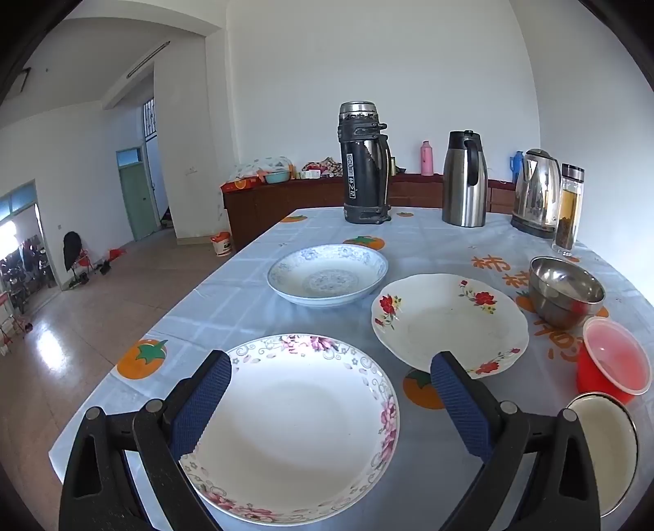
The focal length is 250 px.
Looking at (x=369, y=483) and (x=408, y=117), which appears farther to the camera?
(x=408, y=117)

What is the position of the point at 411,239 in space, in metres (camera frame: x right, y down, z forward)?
(0.176, -0.091, 0.520)

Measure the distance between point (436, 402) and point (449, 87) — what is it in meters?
2.87

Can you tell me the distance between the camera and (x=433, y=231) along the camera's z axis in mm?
566

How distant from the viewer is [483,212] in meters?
0.57

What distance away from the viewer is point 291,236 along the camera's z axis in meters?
0.61

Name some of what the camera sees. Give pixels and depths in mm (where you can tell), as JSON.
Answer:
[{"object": "table", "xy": [229, 302], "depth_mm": 358}, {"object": "blue-patterned plate", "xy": [327, 276], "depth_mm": 396}, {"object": "cream enamel bowl", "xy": [609, 454]}, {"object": "pink-flowered plate", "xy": [303, 429], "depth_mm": 172}, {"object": "kettle", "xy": [536, 192], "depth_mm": 491}, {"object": "steel bowl", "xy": [566, 292]}]

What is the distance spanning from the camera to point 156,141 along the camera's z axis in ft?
13.37

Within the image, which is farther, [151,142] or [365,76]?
[151,142]

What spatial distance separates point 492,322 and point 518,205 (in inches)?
21.74

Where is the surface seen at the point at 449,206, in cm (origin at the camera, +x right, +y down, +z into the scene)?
(32.2, -20.3, 60.5)

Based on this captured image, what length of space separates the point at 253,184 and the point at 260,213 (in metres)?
0.35

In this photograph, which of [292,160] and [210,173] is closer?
[292,160]

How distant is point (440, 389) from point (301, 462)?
4.66 inches

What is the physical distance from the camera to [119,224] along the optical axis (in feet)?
12.89

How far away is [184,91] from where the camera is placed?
2.37 metres

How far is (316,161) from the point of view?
257.7cm

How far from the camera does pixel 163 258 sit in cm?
318.4
